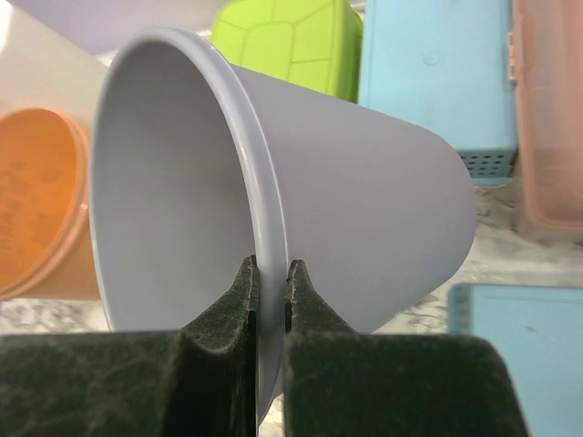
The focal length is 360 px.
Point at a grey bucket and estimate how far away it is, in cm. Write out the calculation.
Position in the image: (223, 163)
Endpoints: (90, 169), (413, 302)
Size in pixels = √((413 − 90)² + (302 − 169)²) = 349 px
Actual size ≈ 26.8 cm
Depth = focal length × actual size ÷ size in pixels = 360 × 26.8 ÷ 349 = 27.6 cm
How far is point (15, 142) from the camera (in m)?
0.471
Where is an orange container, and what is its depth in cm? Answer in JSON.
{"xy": [31, 231], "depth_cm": 49.2}
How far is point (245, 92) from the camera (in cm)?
14.0
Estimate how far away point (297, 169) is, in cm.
14.9
